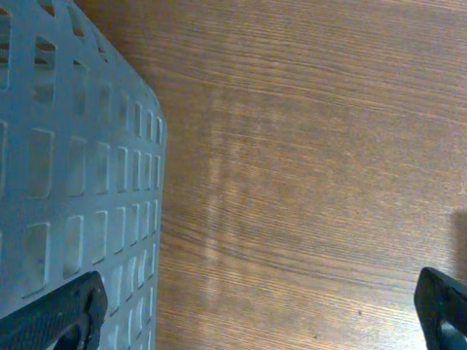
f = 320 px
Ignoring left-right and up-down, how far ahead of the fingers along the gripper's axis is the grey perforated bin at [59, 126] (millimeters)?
58 mm
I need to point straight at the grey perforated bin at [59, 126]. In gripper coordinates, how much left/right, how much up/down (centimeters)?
left 8.6 cm, up 3.2 cm
